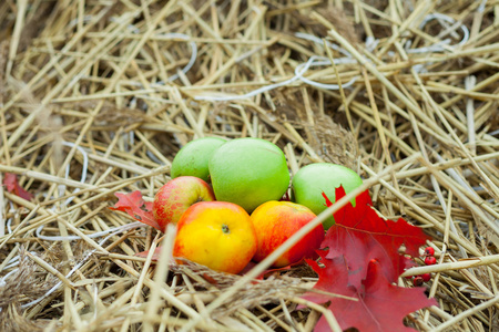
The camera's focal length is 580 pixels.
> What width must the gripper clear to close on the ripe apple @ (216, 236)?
roughly 6.8 centimeters
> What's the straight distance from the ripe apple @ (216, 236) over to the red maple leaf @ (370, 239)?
roughly 13.6 centimeters
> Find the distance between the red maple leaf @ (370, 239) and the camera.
roughly 51.2 centimeters
